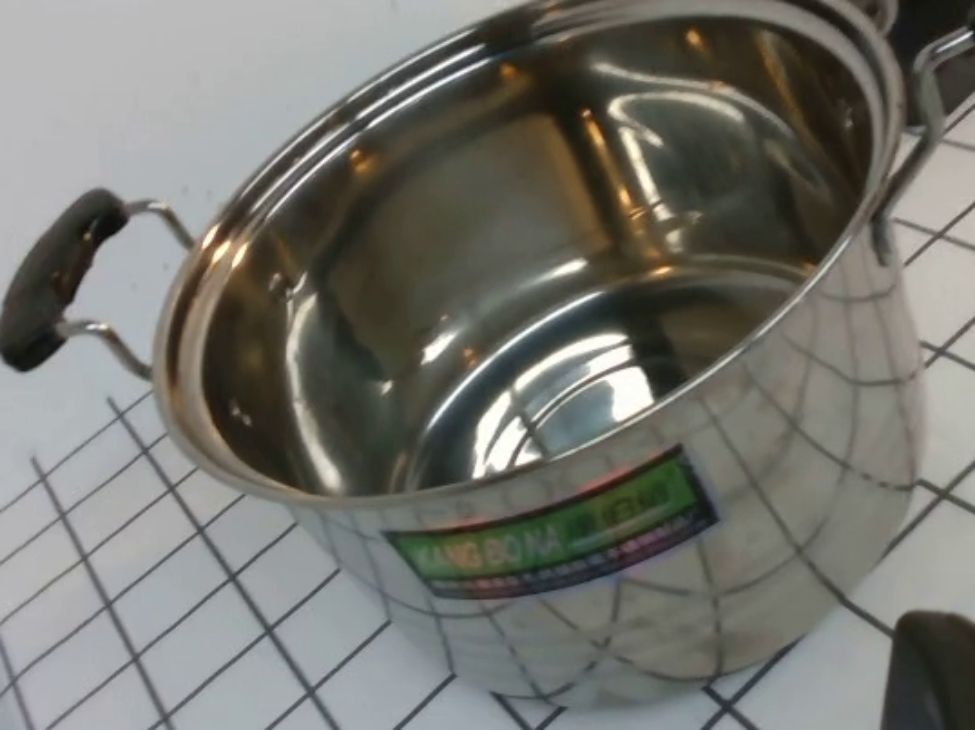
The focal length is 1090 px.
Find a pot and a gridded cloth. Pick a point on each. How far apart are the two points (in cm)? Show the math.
Pot: at (550, 326), depth ~ 47.4 cm
Gridded cloth: at (182, 672), depth ~ 44.1 cm
Gap across the image ~ 20.4 cm
Depth gap = 47.4 - 44.1 = 3.3 cm
Distance = sqrt(gap across the image**2 + depth gap**2) = sqrt(20.4**2 + 3.3**2) = 20.7 cm
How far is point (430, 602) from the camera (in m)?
0.318
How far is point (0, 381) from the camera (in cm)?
57.0
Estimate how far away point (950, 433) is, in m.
0.373
